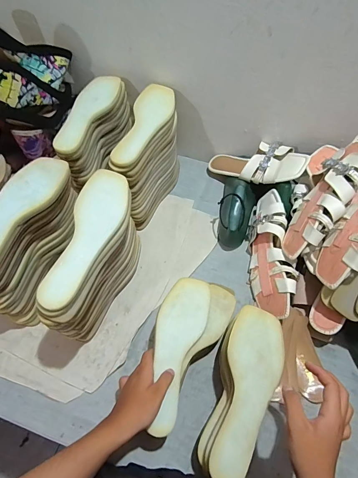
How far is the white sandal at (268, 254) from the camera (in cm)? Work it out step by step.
Endpoints: (259, 199), (283, 319)
True span: about 25.7 cm
Span in pixels = sqrt((283 - 259)^2 + (319 - 199)^2) = 122 px
Focal length: about 310 px
Depth = focal length * true span / span in pixels = 310 * 25.7 / 122 = 65.3 cm
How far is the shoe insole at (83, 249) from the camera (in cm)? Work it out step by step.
Endpoints: (124, 176), (38, 302)
True span: about 23.3 cm
Span in pixels = sqrt((124 - 38)^2 + (302 - 176)^2) = 153 px
Depth = focal length * true span / span in pixels = 310 * 23.3 / 153 = 47.2 cm
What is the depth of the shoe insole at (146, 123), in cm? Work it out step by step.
Endpoints: (163, 85), (125, 168)
True span: about 18.4 cm
Span in pixels = sqrt((163 - 125)^2 + (168 - 85)^2) = 91 px
Depth = focal length * true span / span in pixels = 310 * 18.4 / 91 = 62.7 cm
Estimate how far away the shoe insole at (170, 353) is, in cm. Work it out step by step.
Endpoints: (196, 279), (147, 431)
True span: about 25.9 cm
Span in pixels = sqrt((196 - 147)^2 + (431 - 279)^2) = 160 px
Depth = focal length * true span / span in pixels = 310 * 25.9 / 160 = 50.2 cm
